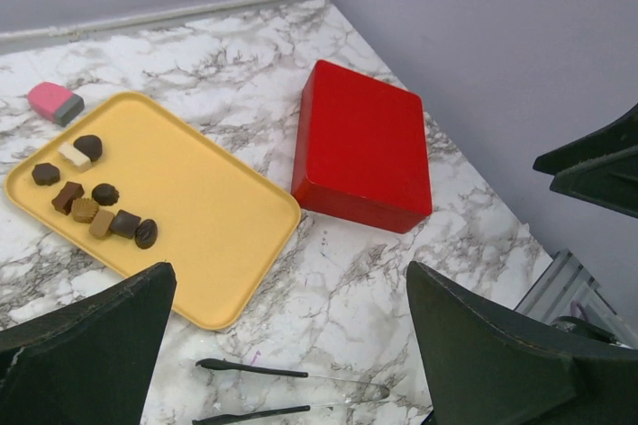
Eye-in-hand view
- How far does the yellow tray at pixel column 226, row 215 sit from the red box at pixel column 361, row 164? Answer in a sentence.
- I get 20 centimetres.
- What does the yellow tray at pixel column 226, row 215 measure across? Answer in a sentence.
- It's about 31 centimetres across.
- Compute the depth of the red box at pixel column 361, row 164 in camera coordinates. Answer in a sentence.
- That's 56 centimetres.
